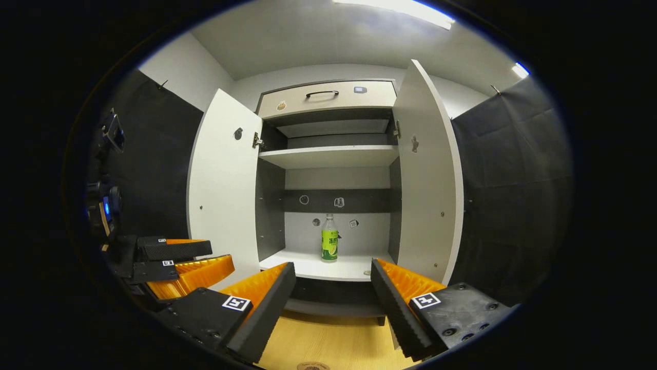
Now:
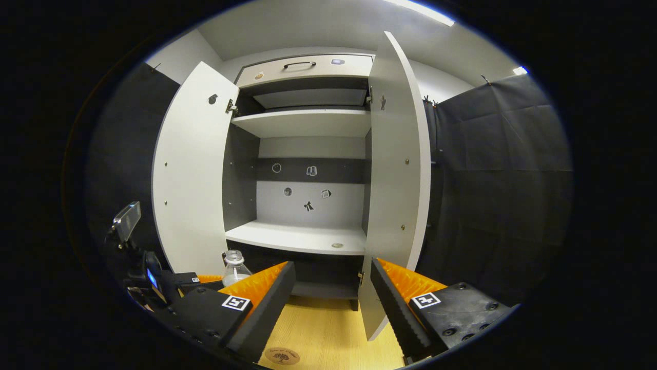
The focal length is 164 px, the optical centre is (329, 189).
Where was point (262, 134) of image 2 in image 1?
[286, 165]
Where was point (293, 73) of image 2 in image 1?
[316, 104]
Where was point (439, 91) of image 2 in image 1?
[451, 104]
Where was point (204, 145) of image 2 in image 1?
[233, 183]
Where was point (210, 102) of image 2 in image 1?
[236, 136]
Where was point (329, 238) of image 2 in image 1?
[358, 265]
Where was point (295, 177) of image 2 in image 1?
[323, 208]
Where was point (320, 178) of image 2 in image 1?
[347, 208]
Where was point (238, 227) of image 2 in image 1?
[270, 257]
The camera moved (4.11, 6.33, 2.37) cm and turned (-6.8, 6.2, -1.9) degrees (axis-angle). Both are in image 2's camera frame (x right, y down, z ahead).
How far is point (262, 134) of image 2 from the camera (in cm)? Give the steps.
In image 1: (286, 165)
Lens distortion: too large to triangulate
Depth ≈ 62.0 cm
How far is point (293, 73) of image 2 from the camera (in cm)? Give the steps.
In image 1: (316, 104)
Lens distortion: too large to triangulate
Depth ≈ 40.9 cm
